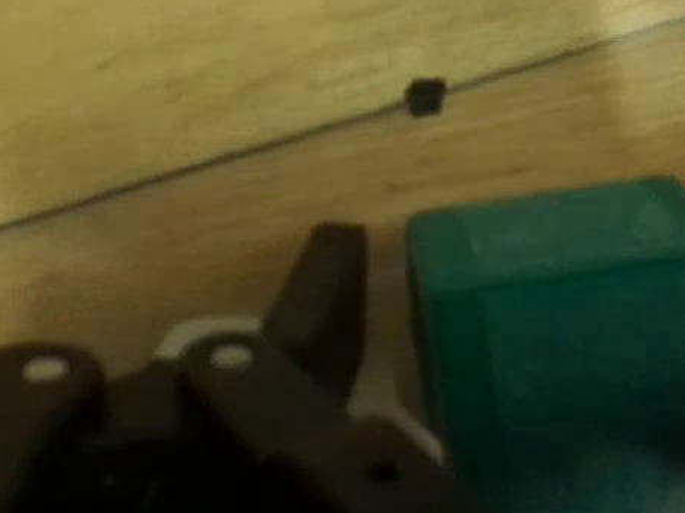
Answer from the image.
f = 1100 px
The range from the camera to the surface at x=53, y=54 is 6.1 in.
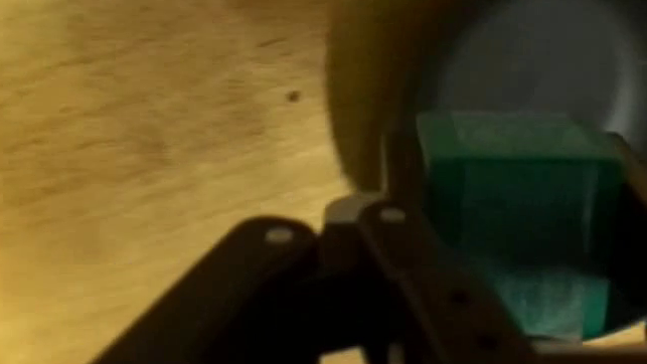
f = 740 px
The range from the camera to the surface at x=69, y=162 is 11.0 in.
